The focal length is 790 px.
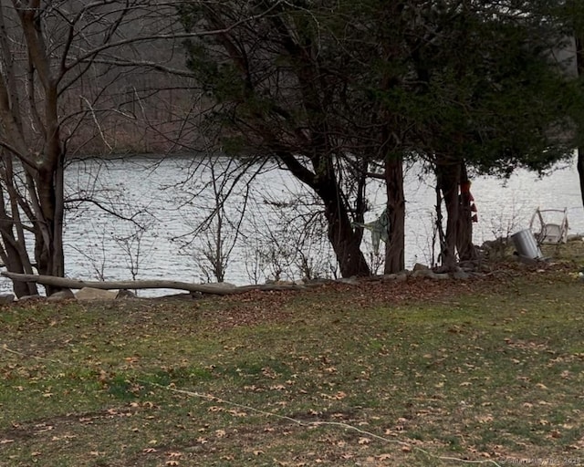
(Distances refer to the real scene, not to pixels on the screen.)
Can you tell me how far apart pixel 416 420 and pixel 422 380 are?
946mm

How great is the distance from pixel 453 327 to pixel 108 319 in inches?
137

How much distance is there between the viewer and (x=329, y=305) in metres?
9.00

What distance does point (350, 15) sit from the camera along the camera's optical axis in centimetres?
905

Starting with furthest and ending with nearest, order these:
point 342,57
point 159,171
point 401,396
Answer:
point 159,171 → point 342,57 → point 401,396

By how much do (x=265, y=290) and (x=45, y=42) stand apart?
4.59 m

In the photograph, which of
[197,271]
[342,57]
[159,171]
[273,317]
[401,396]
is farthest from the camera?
[159,171]

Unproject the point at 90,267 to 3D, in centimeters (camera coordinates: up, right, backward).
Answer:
(-67, -392, -1546)

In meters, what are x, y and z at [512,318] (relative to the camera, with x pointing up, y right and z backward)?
(-0.87, 2.25, -8.12)

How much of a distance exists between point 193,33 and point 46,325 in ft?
12.7

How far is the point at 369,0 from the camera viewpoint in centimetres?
889

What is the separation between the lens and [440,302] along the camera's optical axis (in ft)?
30.0

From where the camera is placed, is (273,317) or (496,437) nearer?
(496,437)

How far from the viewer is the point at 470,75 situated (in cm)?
923

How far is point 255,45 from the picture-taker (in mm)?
10641

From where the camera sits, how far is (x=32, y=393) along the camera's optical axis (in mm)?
5320

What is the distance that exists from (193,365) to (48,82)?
5.47 meters

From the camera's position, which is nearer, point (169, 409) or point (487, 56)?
point (169, 409)

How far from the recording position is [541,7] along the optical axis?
945 cm

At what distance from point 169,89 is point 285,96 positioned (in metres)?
1.88

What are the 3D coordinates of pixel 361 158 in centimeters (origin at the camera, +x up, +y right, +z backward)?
(105, 98, -1111)

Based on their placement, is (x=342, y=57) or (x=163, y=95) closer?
(x=342, y=57)

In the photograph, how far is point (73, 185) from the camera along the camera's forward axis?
49.9 ft
